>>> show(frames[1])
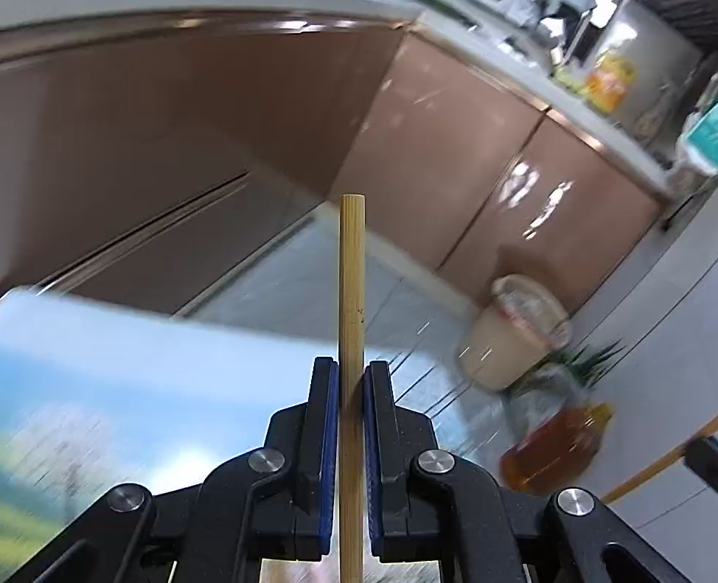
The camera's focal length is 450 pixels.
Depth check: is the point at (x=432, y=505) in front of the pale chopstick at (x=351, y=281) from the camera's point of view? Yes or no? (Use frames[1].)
yes
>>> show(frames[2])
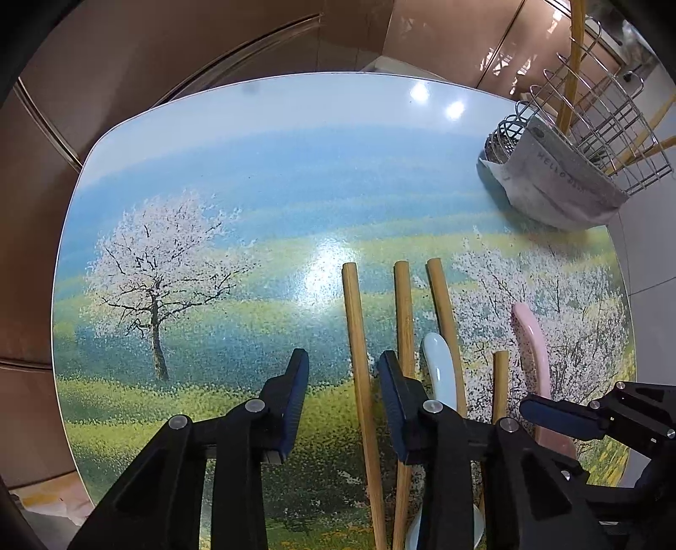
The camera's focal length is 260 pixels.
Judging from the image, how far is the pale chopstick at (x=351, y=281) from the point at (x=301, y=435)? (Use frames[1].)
approximately 4.6cm
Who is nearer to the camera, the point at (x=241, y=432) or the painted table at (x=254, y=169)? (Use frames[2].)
the point at (x=241, y=432)
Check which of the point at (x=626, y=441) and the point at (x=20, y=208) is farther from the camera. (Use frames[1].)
the point at (x=626, y=441)
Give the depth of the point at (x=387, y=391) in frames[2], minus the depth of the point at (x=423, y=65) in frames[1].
-105.0cm
